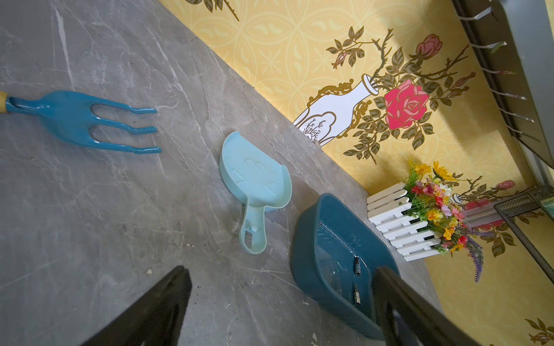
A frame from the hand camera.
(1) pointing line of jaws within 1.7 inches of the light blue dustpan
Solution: Nope
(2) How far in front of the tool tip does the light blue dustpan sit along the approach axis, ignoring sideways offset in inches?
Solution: 9 inches
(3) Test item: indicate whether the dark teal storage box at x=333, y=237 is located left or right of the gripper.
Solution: Right
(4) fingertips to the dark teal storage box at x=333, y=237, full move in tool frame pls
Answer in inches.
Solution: 5 inches to the right; 9 inches down; 10 inches forward
